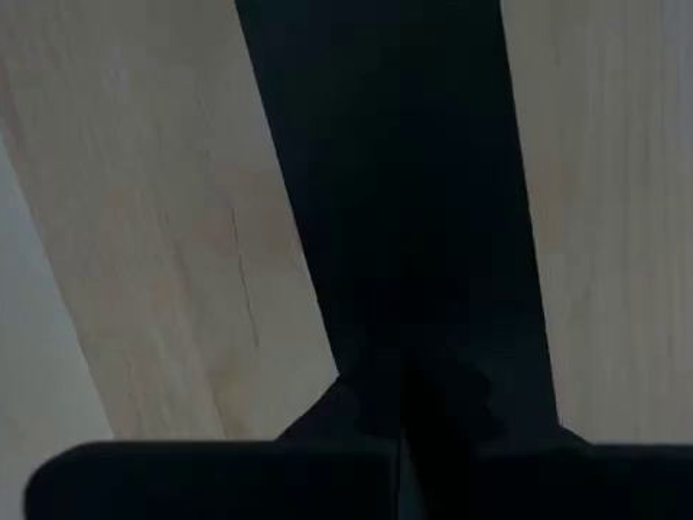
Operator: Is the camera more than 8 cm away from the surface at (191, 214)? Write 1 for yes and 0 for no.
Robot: 1
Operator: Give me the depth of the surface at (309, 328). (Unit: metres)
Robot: 0.168 m
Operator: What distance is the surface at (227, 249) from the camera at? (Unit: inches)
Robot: 6.3 in
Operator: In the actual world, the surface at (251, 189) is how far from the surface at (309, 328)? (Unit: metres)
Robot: 0.053 m
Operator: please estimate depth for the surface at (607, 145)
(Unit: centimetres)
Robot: 14.5 cm
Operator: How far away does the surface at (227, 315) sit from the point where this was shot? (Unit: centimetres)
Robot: 16.8 cm
